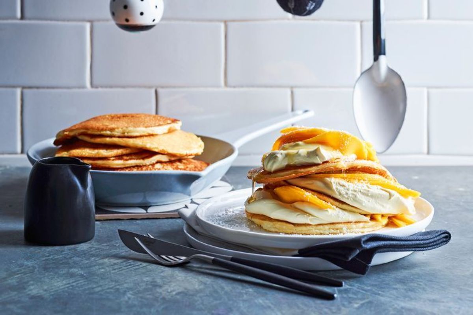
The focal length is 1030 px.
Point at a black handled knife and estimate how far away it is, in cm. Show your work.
Pixel: (188, 252)
Edge pixels: (120, 237), (341, 282)
Apparent size = √((341 − 120)² + (282 − 237)²) = 226 px
Actual size ≈ 20.8 cm
Depth = focal length × actual size / apparent size = 1030 × 20.8 / 226 = 94.8 cm
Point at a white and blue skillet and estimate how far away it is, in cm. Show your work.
Pixel: (173, 179)
Edge pixels: (31, 162), (312, 113)
Apparent size = √((312 − 31)² + (162 − 113)²) = 285 px
Actual size ≈ 32.6 cm
Depth = focal length × actual size / apparent size = 1030 × 32.6 / 285 = 117.8 cm
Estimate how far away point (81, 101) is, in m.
1.465
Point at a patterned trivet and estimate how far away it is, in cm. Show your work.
Pixel: (160, 208)
Edge pixels: (96, 219), (232, 189)
Apparent size = √((232 − 96)² + (219 − 189)²) = 139 px
Actual size ≈ 15.9 cm
Depth = focal length × actual size / apparent size = 1030 × 15.9 / 139 = 117.8 cm
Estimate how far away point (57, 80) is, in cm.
146.0
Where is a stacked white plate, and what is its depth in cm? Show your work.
Pixel: (274, 247)
Edge pixels: (185, 230), (423, 230)
Apparent size = 423 − 185 = 238 px
Actual size ≈ 22.5 cm
Depth = focal length × actual size / apparent size = 1030 × 22.5 / 238 = 97.4 cm
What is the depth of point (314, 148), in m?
0.978
